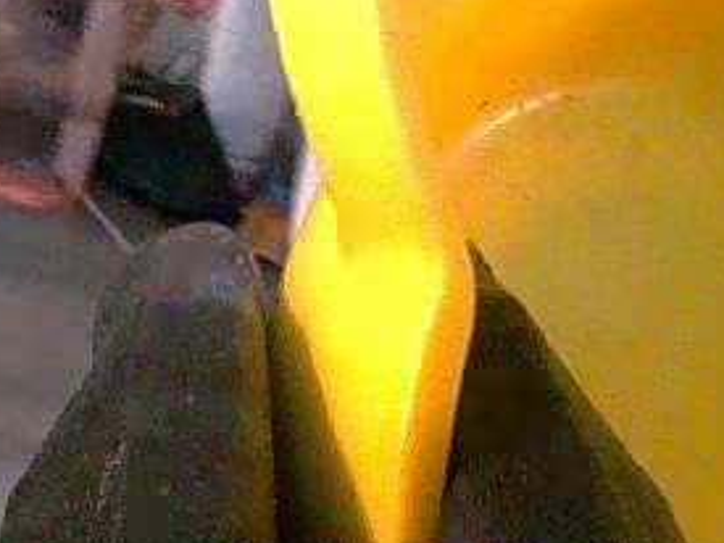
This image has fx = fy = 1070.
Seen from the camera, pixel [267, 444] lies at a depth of 6.3 cm.
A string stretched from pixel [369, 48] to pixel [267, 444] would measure 2.4 cm.
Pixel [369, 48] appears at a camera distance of 6.1 cm.
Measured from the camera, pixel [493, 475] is 6.2 cm away.
